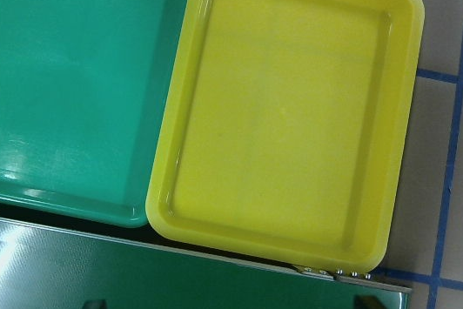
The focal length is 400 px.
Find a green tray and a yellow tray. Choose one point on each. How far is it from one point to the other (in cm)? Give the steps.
Green tray: pixel (50, 115), depth ≈ 45.5 cm
Yellow tray: pixel (278, 163), depth ≈ 46.0 cm
Difference in the image plane ≈ 26.3 cm
Depth difference = 46.0 − 45.5 = 0.5 cm
Distance = √(difference in the image plane² + depth difference²) = √(26.3² + 0.5²) = 26.3 cm
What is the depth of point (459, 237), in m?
0.466
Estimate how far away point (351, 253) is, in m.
0.441
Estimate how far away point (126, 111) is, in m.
0.458
